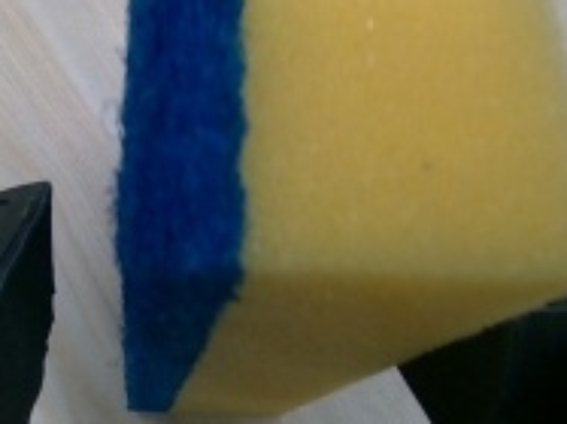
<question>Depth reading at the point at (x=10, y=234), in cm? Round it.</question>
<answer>8 centimeters</answer>
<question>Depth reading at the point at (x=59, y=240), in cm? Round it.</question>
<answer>15 centimeters</answer>
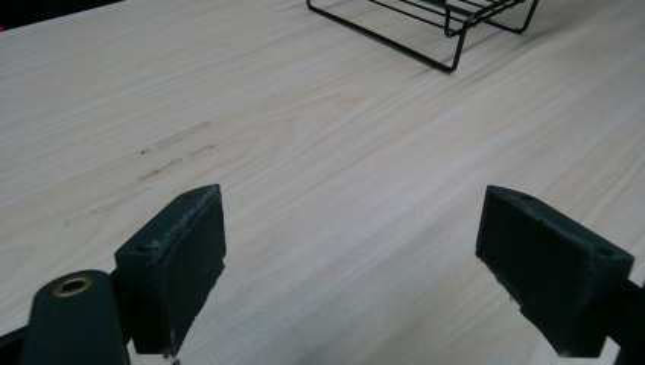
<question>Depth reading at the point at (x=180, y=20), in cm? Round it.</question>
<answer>37 centimeters</answer>
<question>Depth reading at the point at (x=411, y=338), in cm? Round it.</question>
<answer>14 centimeters</answer>
